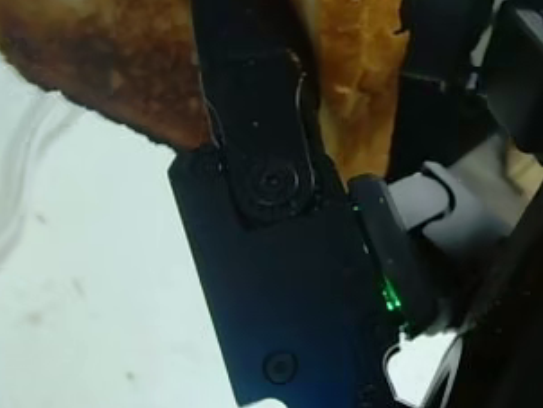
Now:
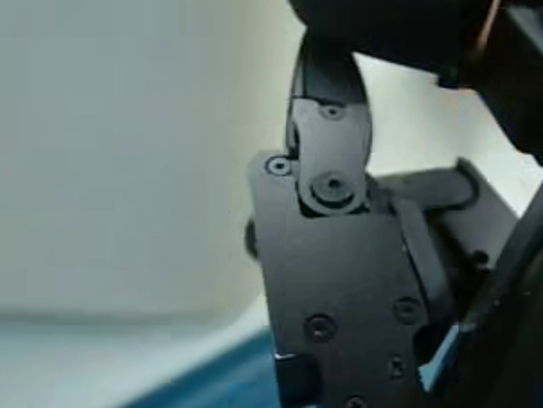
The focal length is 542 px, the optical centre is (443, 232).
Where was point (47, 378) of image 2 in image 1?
out of view
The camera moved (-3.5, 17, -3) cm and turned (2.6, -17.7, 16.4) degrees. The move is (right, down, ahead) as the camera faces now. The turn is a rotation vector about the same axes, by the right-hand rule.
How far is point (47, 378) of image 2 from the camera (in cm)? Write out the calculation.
In image 1: out of view, so can't triangulate
Depth by eye ≈ 17.9 cm
